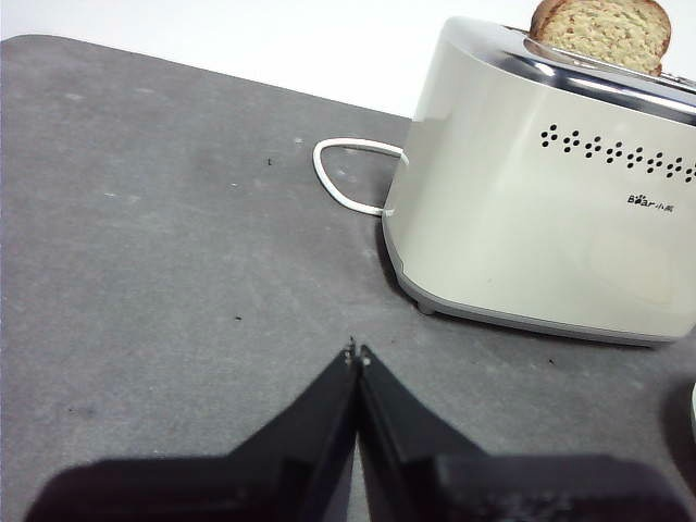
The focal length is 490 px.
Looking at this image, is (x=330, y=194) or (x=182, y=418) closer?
(x=182, y=418)

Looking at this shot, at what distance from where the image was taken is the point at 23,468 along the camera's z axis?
0.688 ft

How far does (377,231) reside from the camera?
0.454m

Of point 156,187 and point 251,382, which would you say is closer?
point 251,382

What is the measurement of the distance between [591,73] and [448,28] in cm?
11.0

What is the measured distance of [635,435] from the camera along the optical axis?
31.8 cm

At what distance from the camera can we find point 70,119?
487 millimetres

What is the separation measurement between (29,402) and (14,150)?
0.272 m

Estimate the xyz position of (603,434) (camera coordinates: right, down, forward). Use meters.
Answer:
(0.155, 0.109, 0.312)

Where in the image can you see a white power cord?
(325, 179)

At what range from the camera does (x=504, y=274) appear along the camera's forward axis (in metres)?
0.329

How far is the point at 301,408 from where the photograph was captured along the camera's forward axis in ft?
0.312

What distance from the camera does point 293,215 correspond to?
1.440ft

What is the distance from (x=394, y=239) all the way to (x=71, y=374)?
0.744ft

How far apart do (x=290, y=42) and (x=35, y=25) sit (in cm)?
34.9

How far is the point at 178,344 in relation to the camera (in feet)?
0.940

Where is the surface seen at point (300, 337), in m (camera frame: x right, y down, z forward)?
(-0.036, 0.049, 0.316)

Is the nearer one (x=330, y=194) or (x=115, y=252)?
(x=115, y=252)
